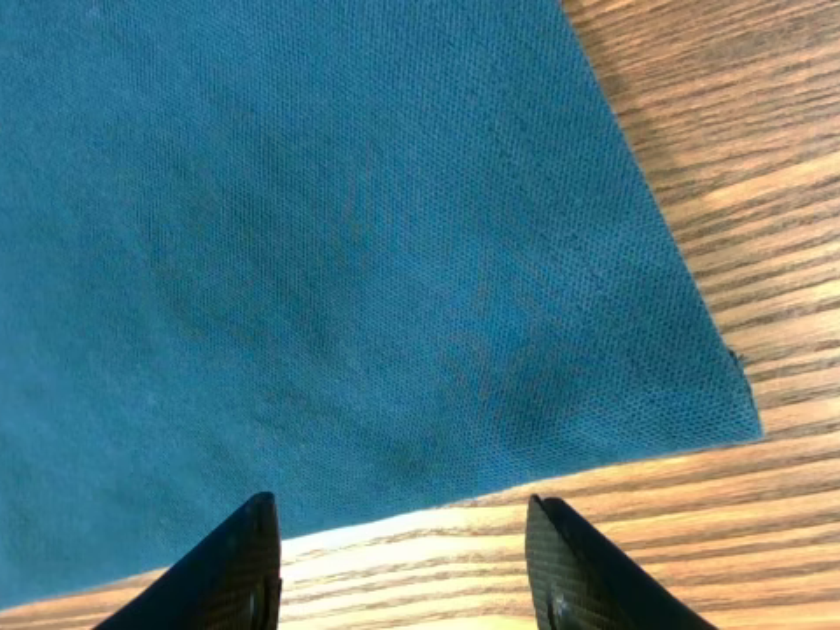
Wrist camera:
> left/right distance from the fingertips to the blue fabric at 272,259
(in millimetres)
Should be 37 millimetres left.
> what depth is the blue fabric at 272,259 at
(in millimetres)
Somewhere near 146 millimetres.
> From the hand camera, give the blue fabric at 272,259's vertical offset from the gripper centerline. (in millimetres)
About 23 millimetres up.
